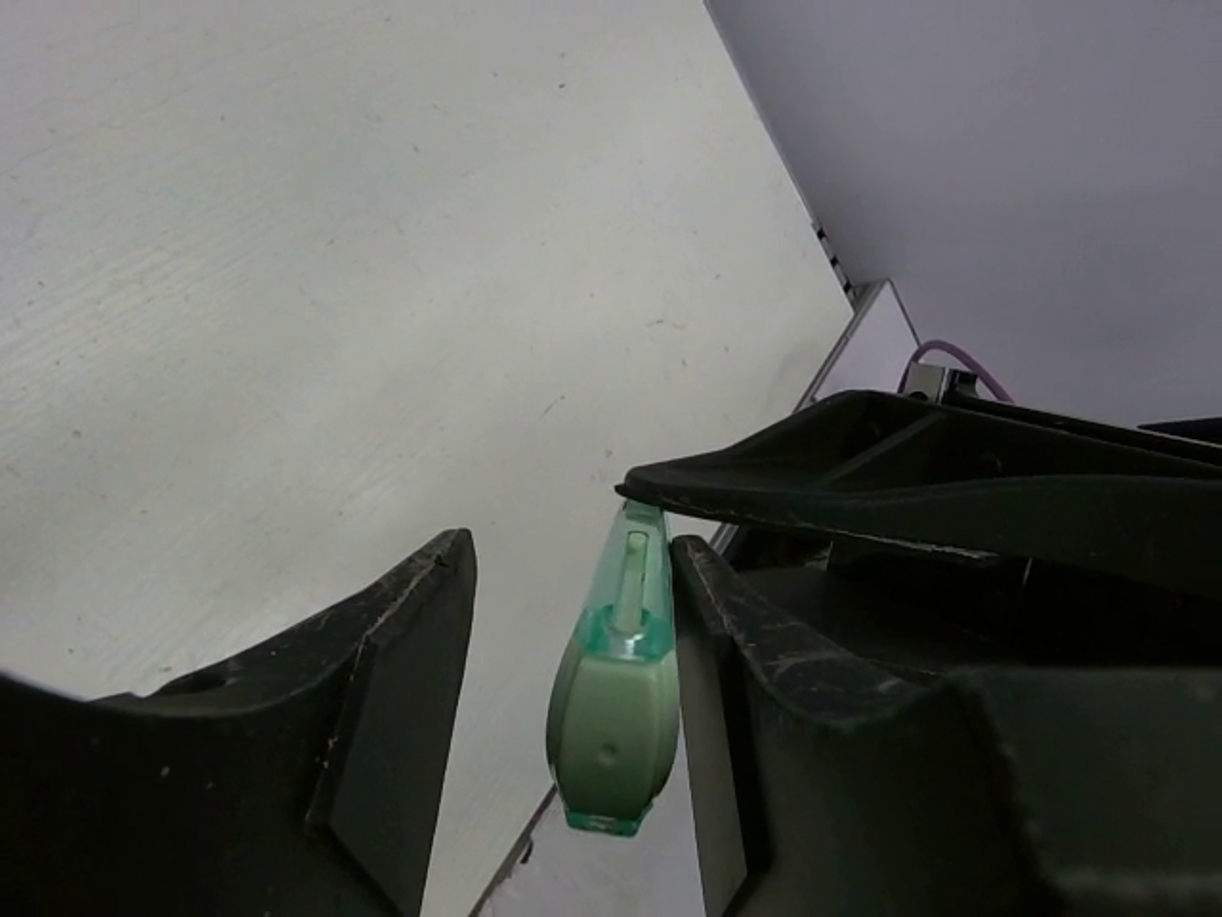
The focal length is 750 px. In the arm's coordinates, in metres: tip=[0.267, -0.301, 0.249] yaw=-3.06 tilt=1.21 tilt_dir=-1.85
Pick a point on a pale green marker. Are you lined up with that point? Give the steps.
Pale green marker: at (615, 707)
Where the gripper would land if lowered straight down: (222, 575)
Error right in the image ~ -0.037 m (as if seen from straight overhead; perspective puts the point's pixel right of the landing spot)
Error up in the image ~ -0.022 m
Image right, in the arm's axes = (cos(yaw), sin(yaw)) = (cos(-3.06), sin(-3.06)) = (-0.997, -0.082)
Image up, in the arm's axes = (-sin(yaw), cos(yaw)) = (0.082, -0.997)
Move = error right * image right + error up * image up = -0.037 * (-0.997, -0.082) + (-0.022) * (0.082, -0.997) = (0.035, 0.025) m
Target = tip + move = (0.267, -0.301) + (0.035, 0.025) = (0.302, -0.276) m
Length of the move = sqrt(0.035**2 + 0.025**2) = 0.043 m
Lined up (within 0.02 m)? 0.043 >= 0.02, so no
